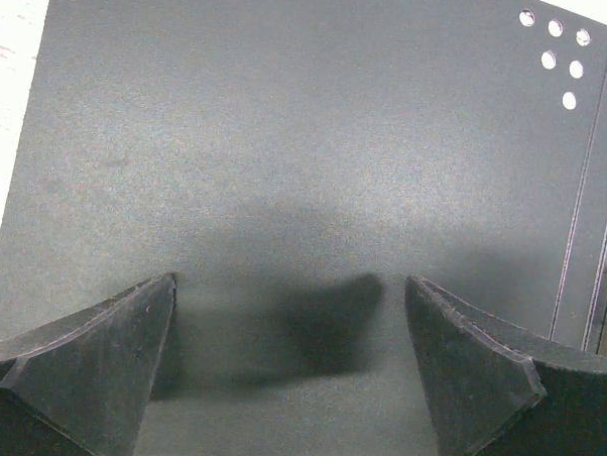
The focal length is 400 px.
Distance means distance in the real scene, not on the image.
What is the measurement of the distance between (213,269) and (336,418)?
77 mm

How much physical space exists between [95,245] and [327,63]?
0.353 ft

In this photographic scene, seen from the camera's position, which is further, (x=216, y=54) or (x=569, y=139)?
(x=569, y=139)

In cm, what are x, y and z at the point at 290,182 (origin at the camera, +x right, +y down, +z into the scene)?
(-0.5, -1.7, 14.9)

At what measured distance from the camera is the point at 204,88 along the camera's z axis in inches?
5.61

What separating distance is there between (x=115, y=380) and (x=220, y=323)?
4.6cm

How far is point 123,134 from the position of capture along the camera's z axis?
0.451ft

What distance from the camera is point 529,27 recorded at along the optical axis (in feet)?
0.568

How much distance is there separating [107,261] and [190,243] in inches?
1.14

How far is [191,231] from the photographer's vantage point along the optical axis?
0.468ft

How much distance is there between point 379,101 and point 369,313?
0.274 feet

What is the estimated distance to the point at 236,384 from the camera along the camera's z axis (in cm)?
14.7

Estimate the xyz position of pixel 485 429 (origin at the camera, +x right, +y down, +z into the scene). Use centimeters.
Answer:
(3.9, 4.3, 8.2)

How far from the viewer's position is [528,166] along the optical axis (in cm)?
17.5

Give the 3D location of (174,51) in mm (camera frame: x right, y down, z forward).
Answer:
(-46, -62, 141)

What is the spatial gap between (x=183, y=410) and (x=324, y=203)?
0.093 metres

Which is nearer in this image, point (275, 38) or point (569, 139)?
point (275, 38)

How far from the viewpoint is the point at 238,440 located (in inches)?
5.86

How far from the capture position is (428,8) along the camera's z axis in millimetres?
164

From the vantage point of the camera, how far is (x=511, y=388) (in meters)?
0.072
